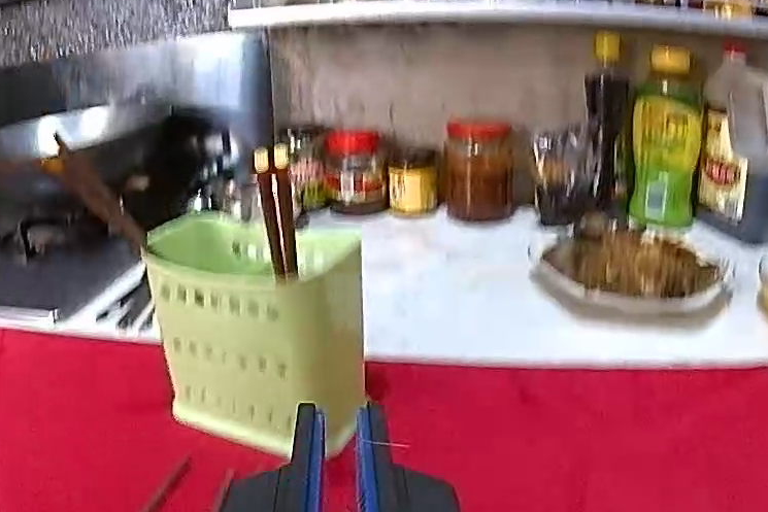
<question>Before the grasp: does the green utensil holder located at [252, 343] fit within a 100 millimetres grip aperture?
Options: Yes | No</question>
<answer>No</answer>
<question>Tell me how far into the scene the green utensil holder located at [252, 343] sits, measured from the camera.
Options: 401 millimetres | 814 millimetres</question>
<answer>401 millimetres</answer>
